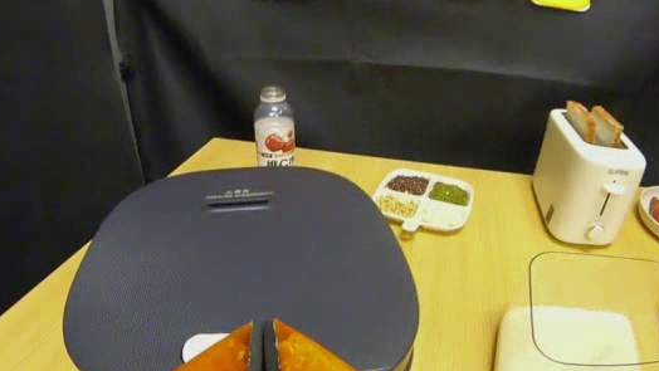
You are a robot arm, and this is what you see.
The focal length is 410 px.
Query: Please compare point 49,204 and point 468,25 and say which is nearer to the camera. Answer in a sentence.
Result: When point 49,204 and point 468,25 are compared by distance to the camera, the closer is point 468,25.
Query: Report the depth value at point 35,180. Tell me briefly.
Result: The depth of point 35,180 is 73.0 centimeters.
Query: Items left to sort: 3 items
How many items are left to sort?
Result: There are 3 items left to sort.
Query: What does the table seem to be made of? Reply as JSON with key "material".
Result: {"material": "wood"}
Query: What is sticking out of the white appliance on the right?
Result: Two slices of bread
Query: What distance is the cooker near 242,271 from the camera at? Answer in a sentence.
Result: The picture puts the cooker near 242,271 at a depth of 20.1 centimeters.
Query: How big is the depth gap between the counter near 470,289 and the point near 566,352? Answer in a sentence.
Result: Relative to the camera, the counter near 470,289 is deeper than the point near 566,352 by 13.7 centimeters.
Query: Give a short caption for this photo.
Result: Kitchen items on a tabletop
